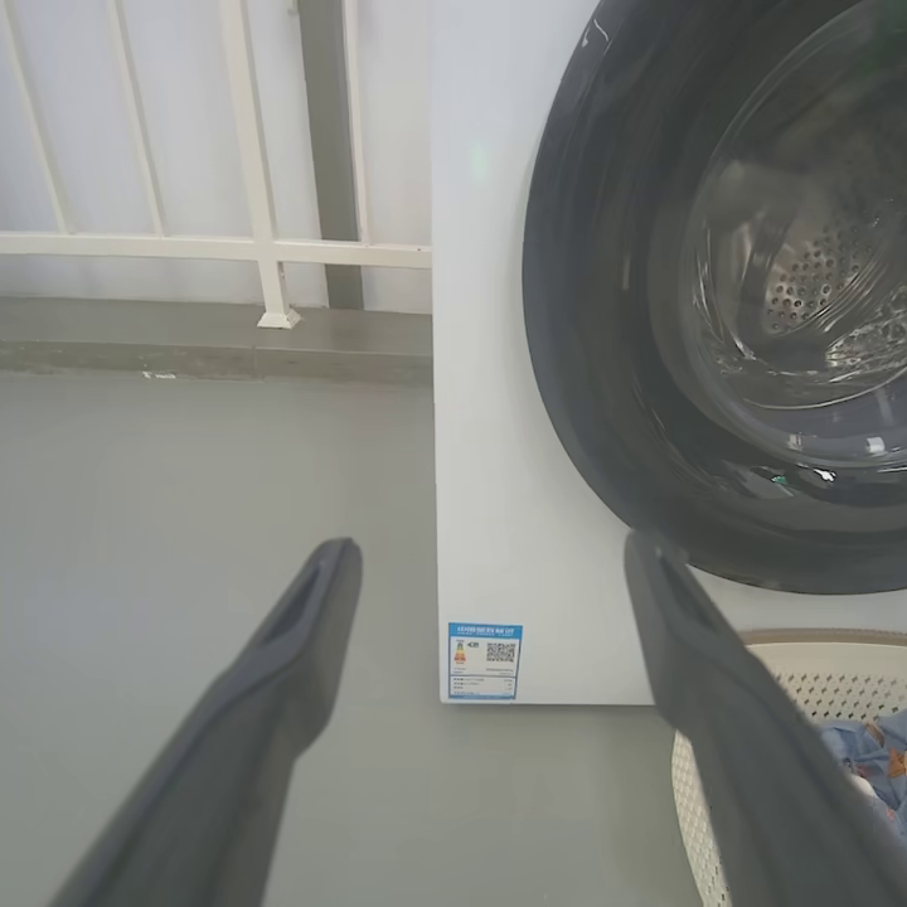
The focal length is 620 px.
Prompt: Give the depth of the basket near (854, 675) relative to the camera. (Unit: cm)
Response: In this image, the depth of the basket near (854, 675) is roughly 58.3 cm.

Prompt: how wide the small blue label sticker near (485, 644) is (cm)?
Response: The small blue label sticker near (485, 644) measures 6.6 cm across.

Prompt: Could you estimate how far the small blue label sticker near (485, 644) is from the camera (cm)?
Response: The range from the camera to the small blue label sticker near (485, 644) is 56.1 cm.

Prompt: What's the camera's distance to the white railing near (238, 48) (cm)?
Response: The distance between the lens and the white railing near (238, 48) is 97.5 cm.

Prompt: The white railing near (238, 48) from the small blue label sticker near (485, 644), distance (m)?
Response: The actual distance between the white railing near (238, 48) and the small blue label sticker near (485, 644) is close to 1.037 m.

